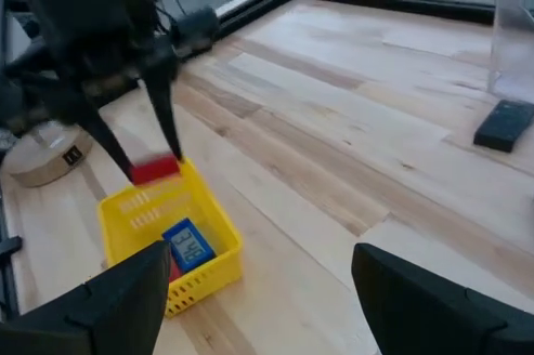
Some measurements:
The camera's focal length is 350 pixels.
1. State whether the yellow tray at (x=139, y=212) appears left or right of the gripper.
Left.
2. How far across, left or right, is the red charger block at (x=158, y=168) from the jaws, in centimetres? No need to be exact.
Left: 6 cm.
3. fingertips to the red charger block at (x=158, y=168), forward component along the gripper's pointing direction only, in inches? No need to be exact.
Around 6 in.
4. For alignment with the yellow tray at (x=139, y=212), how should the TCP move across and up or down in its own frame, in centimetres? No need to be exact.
Left: 11 cm, down: 10 cm.
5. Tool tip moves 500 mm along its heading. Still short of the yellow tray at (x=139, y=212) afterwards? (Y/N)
N.
